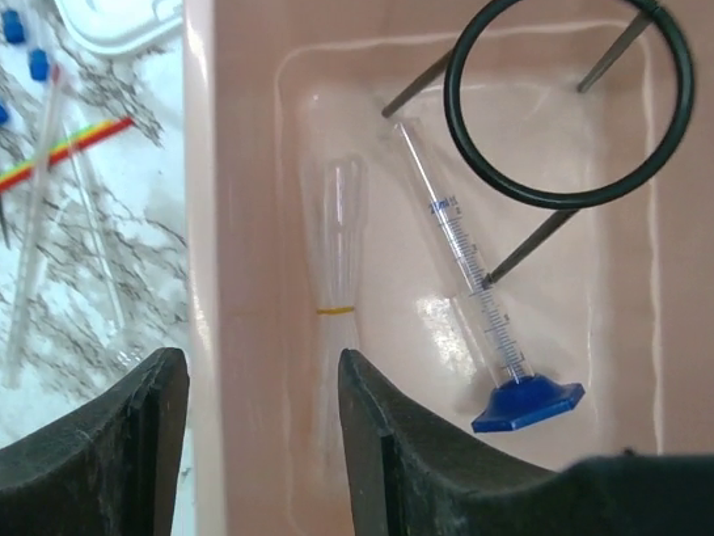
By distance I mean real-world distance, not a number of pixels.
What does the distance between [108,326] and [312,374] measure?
130mm

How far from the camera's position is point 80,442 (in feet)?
0.260

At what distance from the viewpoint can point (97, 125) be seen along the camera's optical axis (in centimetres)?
33.7

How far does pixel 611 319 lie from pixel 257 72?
22.3 cm

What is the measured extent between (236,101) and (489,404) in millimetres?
200

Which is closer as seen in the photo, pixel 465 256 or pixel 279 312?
pixel 279 312

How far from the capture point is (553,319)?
0.325m

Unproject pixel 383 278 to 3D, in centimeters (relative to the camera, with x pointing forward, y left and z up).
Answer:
(32.7, -1.4, -0.6)

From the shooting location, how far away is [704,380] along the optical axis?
10.52 inches

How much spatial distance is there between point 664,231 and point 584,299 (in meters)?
0.057

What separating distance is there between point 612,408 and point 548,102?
169 mm

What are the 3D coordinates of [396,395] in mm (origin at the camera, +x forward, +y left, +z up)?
(106, -7, -24)

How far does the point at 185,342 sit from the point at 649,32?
0.286m

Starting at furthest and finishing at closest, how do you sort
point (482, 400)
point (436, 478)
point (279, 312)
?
point (482, 400) → point (279, 312) → point (436, 478)

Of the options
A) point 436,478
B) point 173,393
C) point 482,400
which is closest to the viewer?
point 436,478

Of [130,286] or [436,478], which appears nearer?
[436,478]

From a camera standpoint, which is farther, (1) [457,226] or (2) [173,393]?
(1) [457,226]

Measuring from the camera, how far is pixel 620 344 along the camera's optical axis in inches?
12.47

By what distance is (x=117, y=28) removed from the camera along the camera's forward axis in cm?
32.4

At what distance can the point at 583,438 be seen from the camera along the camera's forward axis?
0.322m

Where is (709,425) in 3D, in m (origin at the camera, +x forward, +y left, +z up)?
(0.268, -0.153, -0.069)

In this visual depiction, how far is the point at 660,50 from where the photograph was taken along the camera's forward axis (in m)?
0.275

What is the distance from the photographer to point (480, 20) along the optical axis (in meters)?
0.207
